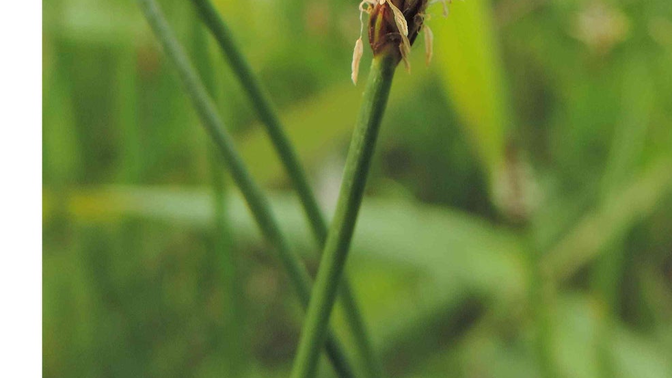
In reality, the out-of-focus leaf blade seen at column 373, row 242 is 0.8 centimeters wide.
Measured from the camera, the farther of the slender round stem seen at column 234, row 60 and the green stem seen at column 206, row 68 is the green stem.
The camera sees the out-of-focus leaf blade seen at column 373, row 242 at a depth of 17.4 centimeters.
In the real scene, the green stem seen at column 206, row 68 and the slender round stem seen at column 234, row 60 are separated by 3.0 centimeters, point to point.
